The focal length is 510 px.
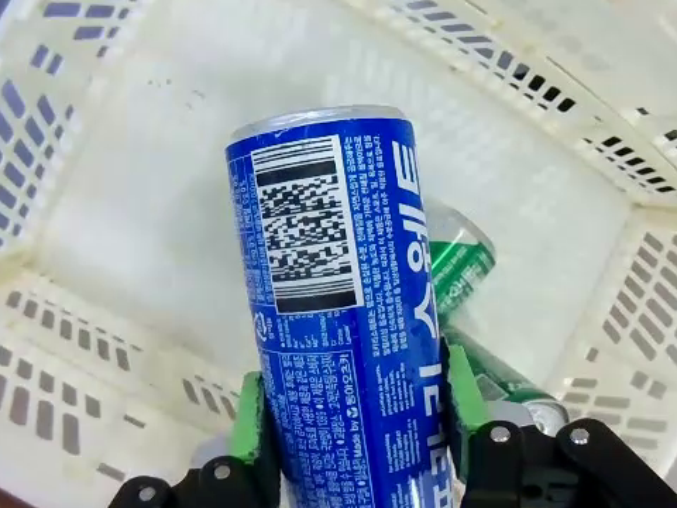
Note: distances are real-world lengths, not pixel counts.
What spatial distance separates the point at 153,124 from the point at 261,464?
0.24 m

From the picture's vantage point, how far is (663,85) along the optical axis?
0.18 meters

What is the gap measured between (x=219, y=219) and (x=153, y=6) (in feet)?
0.45

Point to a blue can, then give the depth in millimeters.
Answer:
[344, 343], 114 millimeters

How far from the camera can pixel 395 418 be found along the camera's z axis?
0.12 metres

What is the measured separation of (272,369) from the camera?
12.2cm

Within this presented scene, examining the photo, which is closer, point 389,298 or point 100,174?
point 389,298

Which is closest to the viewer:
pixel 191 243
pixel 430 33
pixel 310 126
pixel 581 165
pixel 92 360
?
pixel 310 126

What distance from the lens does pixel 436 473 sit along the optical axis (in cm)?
12.1

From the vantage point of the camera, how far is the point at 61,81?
0.702 ft

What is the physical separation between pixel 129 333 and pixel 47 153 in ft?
0.37

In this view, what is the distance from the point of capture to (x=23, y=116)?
0.636ft

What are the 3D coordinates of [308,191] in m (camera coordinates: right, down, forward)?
(-0.007, -0.014, 0.113)

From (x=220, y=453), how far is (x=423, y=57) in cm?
27.4

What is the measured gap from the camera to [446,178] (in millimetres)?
319

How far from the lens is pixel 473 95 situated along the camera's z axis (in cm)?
31.5

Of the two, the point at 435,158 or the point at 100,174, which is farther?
the point at 435,158

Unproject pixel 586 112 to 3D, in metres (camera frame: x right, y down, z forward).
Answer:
(0.140, -0.081, 0.259)
